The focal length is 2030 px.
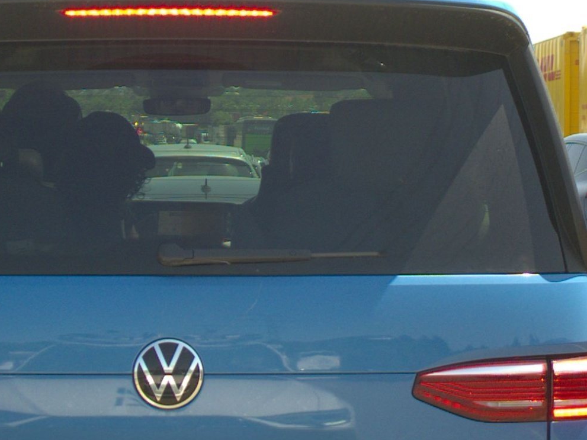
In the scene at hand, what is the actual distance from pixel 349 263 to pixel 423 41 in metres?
0.45

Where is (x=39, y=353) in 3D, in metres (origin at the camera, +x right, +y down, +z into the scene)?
(-0.47, 0.25, 3.76)

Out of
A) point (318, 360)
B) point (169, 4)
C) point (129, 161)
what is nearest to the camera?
point (318, 360)

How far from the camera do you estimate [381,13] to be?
398cm

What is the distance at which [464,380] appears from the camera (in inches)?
149

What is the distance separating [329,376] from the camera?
12.5 ft

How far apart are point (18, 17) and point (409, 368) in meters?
0.99

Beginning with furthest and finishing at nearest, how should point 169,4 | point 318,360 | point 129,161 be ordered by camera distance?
1. point 169,4
2. point 129,161
3. point 318,360

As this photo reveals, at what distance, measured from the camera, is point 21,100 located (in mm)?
3819

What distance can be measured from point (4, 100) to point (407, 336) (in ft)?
2.88

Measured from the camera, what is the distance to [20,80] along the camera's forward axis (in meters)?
3.87

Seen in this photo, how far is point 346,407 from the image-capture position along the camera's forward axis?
376cm

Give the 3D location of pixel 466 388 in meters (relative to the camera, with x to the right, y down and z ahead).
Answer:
(0.32, 0.31, 3.78)

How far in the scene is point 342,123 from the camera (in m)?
3.86

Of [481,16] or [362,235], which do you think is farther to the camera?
[481,16]

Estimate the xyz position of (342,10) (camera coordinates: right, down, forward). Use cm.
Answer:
(9, -39, 384)

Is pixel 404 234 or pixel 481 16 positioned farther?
pixel 481 16

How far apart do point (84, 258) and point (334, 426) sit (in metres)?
0.58

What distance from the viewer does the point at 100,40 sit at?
3.81 m

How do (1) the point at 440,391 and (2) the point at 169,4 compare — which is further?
(2) the point at 169,4

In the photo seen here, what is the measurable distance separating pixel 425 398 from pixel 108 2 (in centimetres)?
119

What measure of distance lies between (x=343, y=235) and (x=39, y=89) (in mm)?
648

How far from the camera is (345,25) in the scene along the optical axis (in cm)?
374
